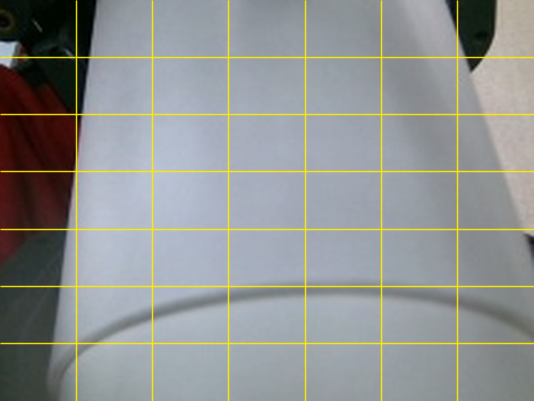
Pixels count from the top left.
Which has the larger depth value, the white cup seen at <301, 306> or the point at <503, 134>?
point at <503, 134>
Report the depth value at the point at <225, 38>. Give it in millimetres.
63
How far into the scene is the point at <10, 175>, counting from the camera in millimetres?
247
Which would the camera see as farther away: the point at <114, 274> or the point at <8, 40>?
point at <8, 40>
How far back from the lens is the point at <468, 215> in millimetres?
61
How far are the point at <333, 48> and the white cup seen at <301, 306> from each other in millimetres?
31
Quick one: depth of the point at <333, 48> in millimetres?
63
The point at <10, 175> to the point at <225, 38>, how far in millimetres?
218
